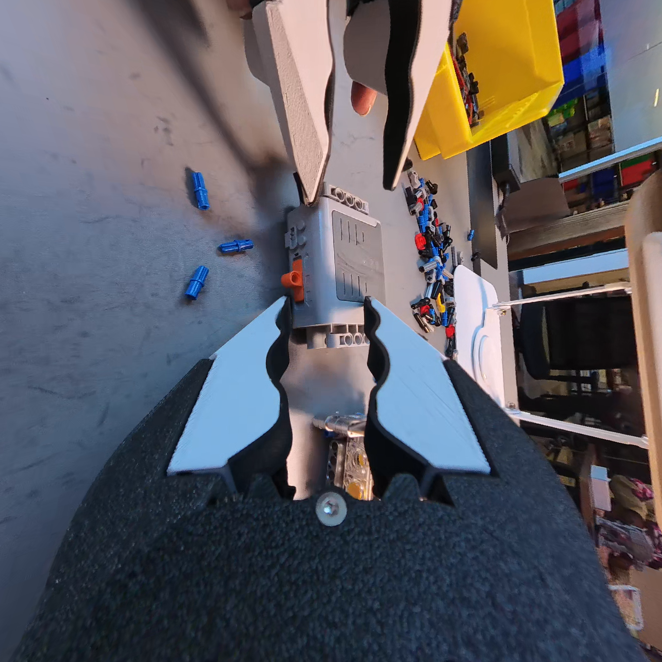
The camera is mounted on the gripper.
1. Quick one: depth of the spot at (x=319, y=432) in cm? Round it. Digits only.
17
2. Roughly how far is the spot at (x=166, y=39) from the spot at (x=81, y=50) in the actual scene in cm? Round it. Digits only.
4
3. How far does the spot at (x=166, y=39) lie from the point of view of this shot in cm? Round it. Digits only.
12
4. how far away is the spot at (x=545, y=7) from the camera in this shot
Measure in cm. Round it. Digits only.
35
5. Tell me whether the spot at (x=402, y=237) is closer to the camera than the spot at (x=637, y=596). Write 1 for yes and 0 for no.
1
6. Would you say the spot at (x=174, y=4) is behind the spot at (x=81, y=50), depth-wise, from the camera's view? Write 1 for yes and 0 for no.
1
